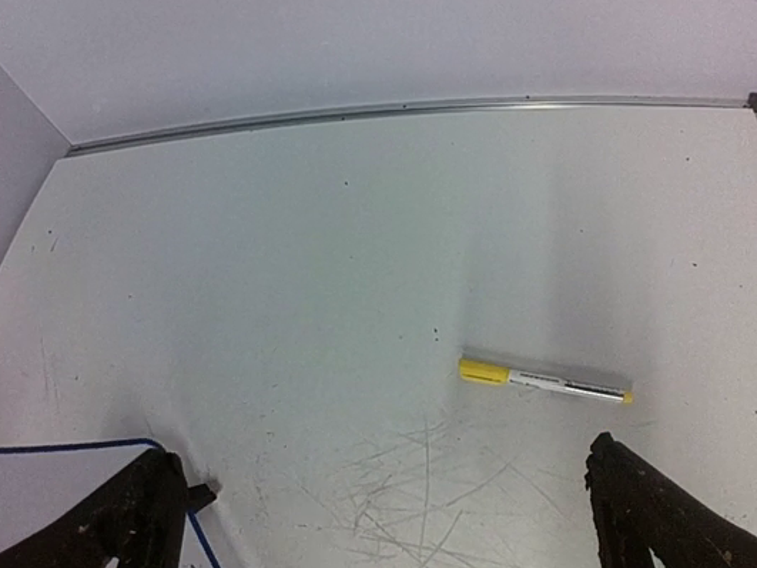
The marker at (x=475, y=371) is at a depth of 376 millimeters.
The left/right gap between the gripper fingers and the marker at (x=475, y=371) measures 73 millimeters right.
